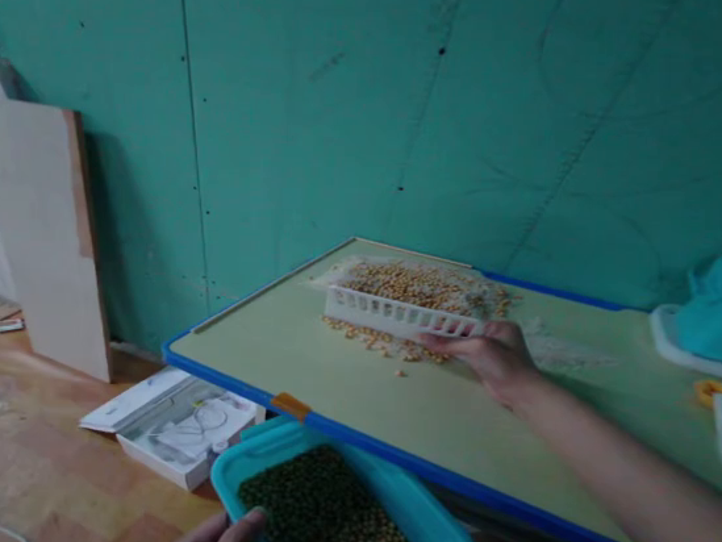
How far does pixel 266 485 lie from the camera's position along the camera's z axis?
14.14 inches

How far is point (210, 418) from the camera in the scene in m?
1.001

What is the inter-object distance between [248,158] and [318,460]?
2.120 feet

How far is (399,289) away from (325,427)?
27.8 centimetres

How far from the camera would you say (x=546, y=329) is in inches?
20.89

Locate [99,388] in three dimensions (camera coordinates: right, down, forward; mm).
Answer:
(-827, 488, 1144)

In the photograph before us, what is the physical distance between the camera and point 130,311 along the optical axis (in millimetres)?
1221

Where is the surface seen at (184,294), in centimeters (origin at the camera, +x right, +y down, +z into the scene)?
(-46.8, 7.9, 103.5)

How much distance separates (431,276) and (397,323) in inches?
8.42

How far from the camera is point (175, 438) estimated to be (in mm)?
927

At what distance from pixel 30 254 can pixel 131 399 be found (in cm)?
59.0

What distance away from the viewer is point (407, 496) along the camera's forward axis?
1.057ft

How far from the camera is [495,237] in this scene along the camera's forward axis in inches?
26.03

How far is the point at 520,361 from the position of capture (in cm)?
34.4

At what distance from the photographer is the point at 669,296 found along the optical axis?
62.0cm

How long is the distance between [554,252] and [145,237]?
2.868 feet

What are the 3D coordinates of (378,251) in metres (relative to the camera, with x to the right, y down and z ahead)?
(0.024, -0.036, 0.672)
